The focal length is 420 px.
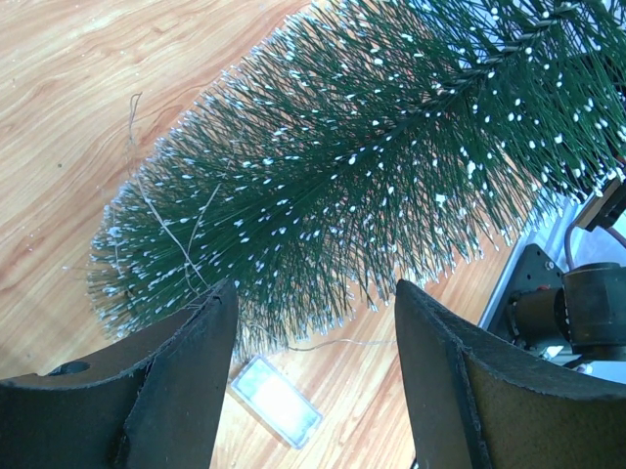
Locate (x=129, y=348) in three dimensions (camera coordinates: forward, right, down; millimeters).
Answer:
(87, -38, 24)

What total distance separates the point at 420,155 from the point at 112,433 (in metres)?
0.114

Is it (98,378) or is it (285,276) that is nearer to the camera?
(98,378)

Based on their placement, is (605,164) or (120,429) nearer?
(120,429)

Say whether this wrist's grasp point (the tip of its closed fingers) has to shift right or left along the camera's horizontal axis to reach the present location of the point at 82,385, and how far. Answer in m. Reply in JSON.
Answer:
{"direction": "left", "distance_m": 0.032}

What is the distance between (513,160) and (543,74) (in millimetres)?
24

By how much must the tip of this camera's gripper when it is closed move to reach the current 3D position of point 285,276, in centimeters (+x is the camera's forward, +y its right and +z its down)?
(1.5, -1.1, -0.3)

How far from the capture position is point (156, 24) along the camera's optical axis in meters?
0.394

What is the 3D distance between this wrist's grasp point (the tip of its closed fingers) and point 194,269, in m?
0.055

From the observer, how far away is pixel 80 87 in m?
0.349

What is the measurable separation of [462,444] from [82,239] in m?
0.317

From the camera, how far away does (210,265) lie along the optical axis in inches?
6.70

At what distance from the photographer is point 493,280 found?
0.493m

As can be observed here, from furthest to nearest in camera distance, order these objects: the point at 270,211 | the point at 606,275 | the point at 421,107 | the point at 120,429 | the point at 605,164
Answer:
1. the point at 606,275
2. the point at 270,211
3. the point at 421,107
4. the point at 605,164
5. the point at 120,429

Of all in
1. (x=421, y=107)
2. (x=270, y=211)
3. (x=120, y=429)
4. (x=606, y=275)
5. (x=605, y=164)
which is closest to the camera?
(x=120, y=429)

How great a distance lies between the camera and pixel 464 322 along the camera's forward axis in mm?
105

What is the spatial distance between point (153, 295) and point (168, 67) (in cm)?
27.7

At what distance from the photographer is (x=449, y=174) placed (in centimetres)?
13.5

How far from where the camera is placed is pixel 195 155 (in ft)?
0.552

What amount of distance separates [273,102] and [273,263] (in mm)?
60

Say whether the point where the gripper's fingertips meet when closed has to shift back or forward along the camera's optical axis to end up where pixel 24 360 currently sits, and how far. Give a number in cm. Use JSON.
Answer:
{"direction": "forward", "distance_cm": 13.7}

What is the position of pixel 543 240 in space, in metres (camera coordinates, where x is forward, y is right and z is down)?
(0.544, 0.300, 0.008)

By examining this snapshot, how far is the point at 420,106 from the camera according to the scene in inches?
5.25

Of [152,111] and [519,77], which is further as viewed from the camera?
[152,111]

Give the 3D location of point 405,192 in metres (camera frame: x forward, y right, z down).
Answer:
(0.143, 0.031, -0.014)

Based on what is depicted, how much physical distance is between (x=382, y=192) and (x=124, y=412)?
10.7 cm

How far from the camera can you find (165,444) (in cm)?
7.8
